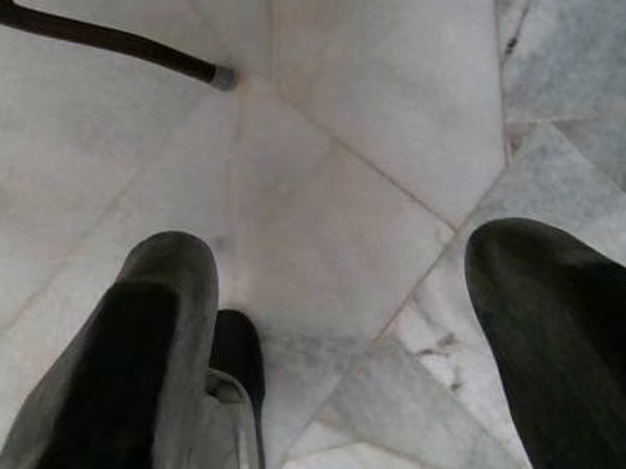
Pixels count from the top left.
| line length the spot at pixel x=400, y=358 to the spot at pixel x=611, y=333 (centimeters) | 60 |
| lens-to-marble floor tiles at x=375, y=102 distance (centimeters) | 67 |
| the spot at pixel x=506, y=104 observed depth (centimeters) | 68 |
